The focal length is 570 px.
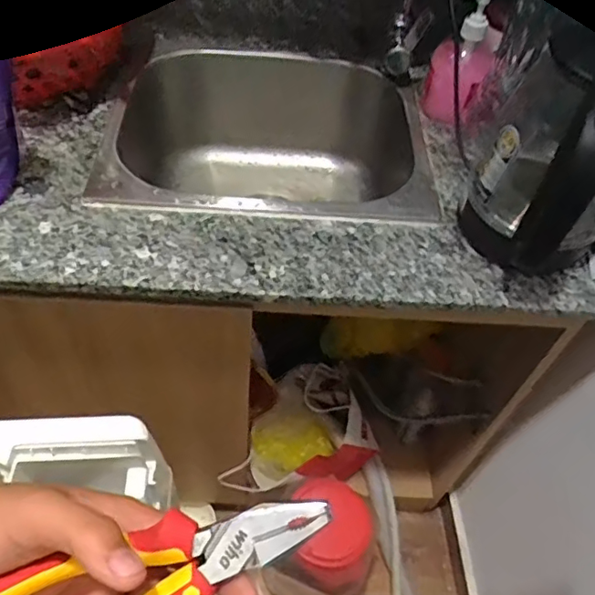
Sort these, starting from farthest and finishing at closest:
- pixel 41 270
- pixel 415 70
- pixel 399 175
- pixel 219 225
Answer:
1. pixel 399 175
2. pixel 415 70
3. pixel 219 225
4. pixel 41 270

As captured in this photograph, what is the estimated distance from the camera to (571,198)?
1.859ft

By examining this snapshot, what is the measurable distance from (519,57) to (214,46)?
0.481m

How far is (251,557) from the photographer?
278mm

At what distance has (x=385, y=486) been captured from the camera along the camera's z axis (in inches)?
47.49

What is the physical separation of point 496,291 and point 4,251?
0.536 meters

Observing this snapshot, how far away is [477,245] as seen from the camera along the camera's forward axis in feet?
2.233

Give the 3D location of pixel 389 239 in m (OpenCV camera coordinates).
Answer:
(0.107, -0.068, 0.670)

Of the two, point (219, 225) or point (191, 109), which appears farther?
point (191, 109)

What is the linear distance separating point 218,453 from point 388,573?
0.459 m

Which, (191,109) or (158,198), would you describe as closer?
(158,198)

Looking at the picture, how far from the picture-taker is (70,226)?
63.6 cm

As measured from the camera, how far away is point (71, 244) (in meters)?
0.621

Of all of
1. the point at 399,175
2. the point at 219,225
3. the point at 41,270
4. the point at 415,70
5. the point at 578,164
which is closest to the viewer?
the point at 578,164

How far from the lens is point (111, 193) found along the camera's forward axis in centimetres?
66.9

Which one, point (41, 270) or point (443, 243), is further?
point (443, 243)

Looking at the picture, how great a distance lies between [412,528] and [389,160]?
81.7cm

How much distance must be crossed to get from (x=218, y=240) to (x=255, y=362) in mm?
439

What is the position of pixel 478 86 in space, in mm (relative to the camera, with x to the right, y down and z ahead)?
(240, -280, 757)

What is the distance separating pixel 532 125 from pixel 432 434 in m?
0.731

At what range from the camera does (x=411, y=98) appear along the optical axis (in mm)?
847

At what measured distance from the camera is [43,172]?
687mm

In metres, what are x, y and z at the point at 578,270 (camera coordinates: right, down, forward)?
(0.335, -0.032, 0.683)
